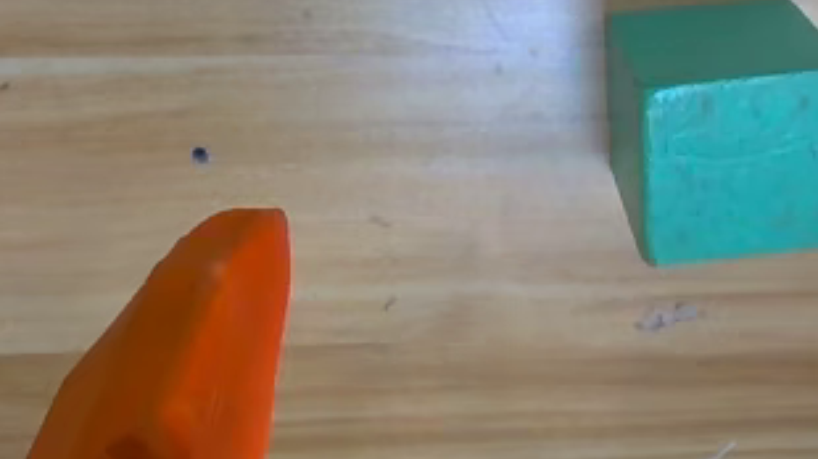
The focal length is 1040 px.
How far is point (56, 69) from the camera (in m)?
0.221
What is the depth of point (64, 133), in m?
0.228
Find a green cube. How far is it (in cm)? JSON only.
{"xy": [724, 127], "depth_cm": 19.6}
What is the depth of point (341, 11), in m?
0.221
